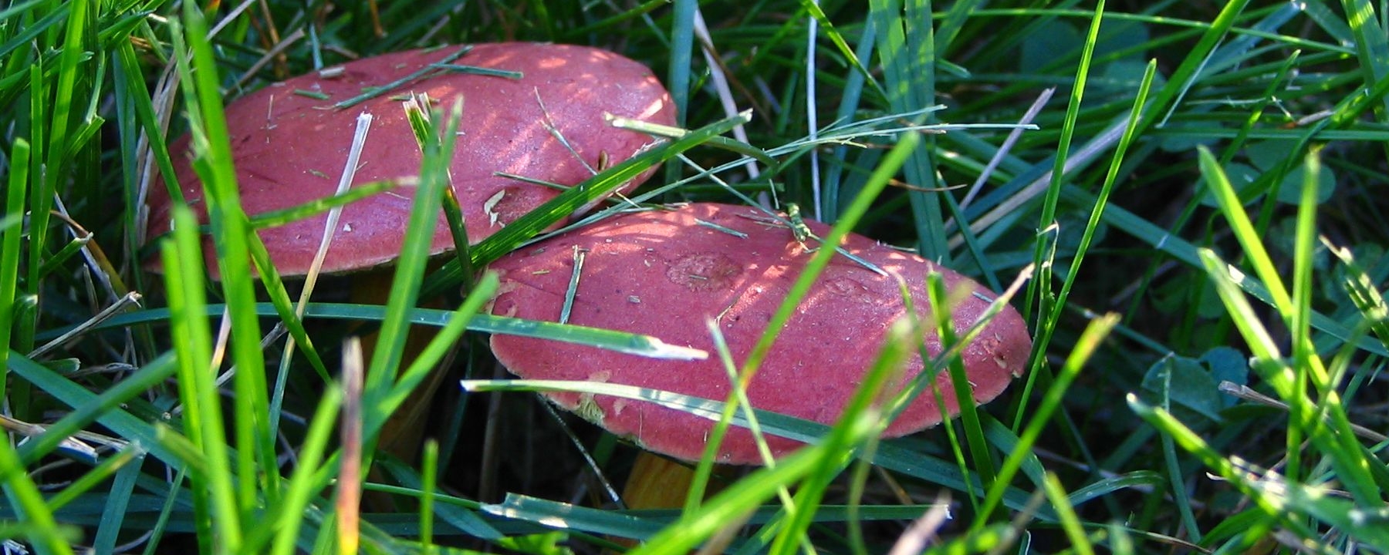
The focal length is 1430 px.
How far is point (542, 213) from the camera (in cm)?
32.4
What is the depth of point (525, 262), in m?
0.322
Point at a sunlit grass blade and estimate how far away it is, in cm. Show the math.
Location: (413, 256)
Endpoints: (371, 405), (460, 100)
Apparent size = √((460 - 371)² + (405 - 100)²) = 318 px
Real size ≈ 5.3 cm
Distance from the camera = focal length · real size / apparent size = 1430 · 5.3 / 318 = 23.8 cm
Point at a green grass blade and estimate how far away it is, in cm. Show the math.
Location: (1046, 411)
Endpoints: (971, 527), (1110, 314)
Apparent size = √((1110 - 971)² + (527 - 314)²) = 254 px
Real size ≈ 4.1 cm
Distance from the camera = focal length · real size / apparent size = 1430 · 4.1 / 254 = 23.1 cm
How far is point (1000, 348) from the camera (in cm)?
31.4
